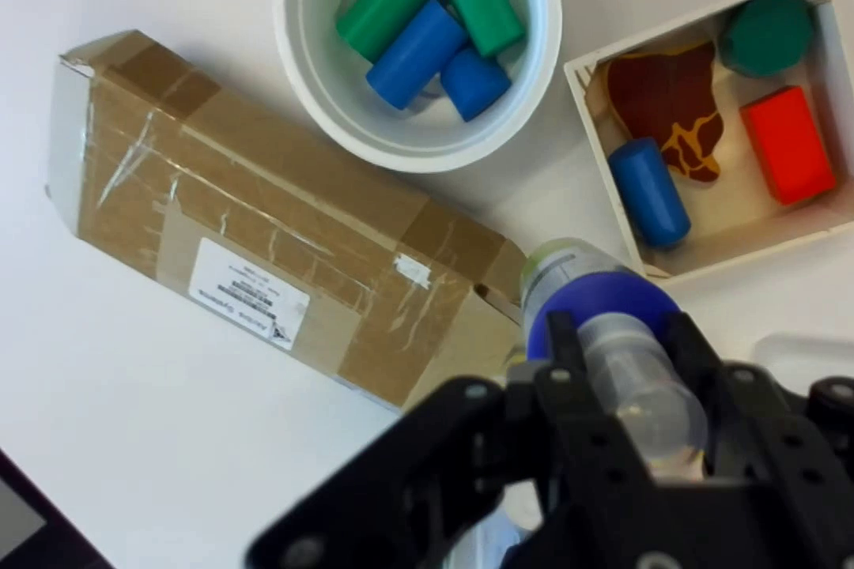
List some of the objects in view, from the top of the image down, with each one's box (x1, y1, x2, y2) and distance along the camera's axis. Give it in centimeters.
blue cylinder: [366, 0, 467, 110], 33.0 cm
white bowl: [274, 0, 562, 172], 33.3 cm
green cylinder: [720, 0, 814, 77], 31.2 cm
brown cardboard box: [47, 32, 523, 406], 34.7 cm
blue cylinder: [440, 47, 511, 122], 33.9 cm
red block: [741, 87, 836, 205], 33.8 cm
blue cylinder: [609, 138, 691, 247], 34.1 cm

